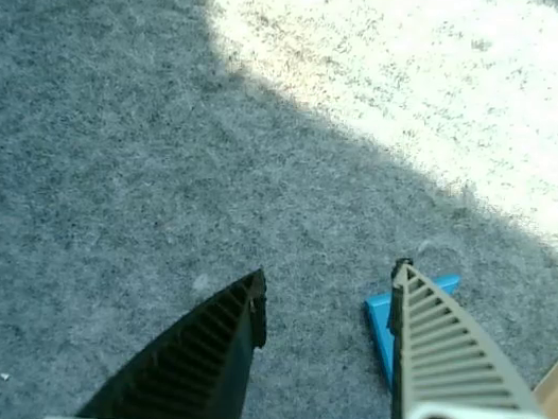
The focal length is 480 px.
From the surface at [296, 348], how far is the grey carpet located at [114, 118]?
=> 10.4 centimetres
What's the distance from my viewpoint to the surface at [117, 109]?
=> 17.0 centimetres
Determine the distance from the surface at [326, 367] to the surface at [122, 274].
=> 8.0 centimetres
